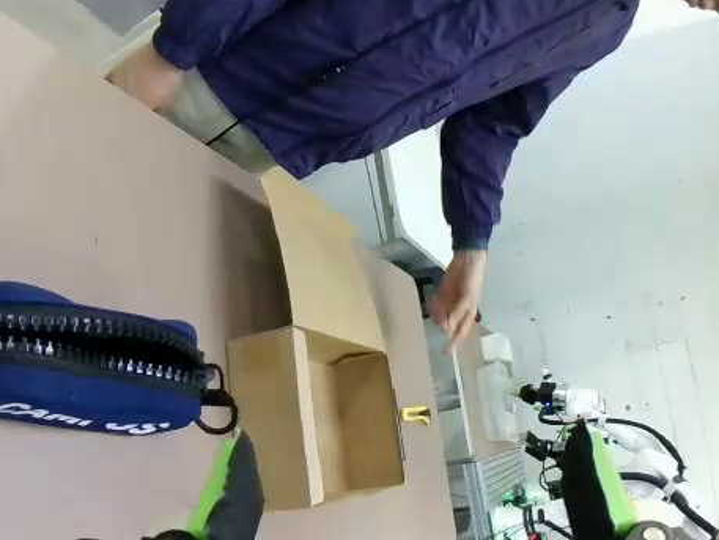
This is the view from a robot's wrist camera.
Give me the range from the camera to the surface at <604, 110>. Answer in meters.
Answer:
Close to 2.31 metres.
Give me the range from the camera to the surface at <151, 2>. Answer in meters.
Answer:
Close to 1.96 metres.
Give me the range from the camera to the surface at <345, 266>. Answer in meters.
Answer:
Close to 0.76 metres.
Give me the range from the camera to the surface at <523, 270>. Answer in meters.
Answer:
Close to 3.48 metres.
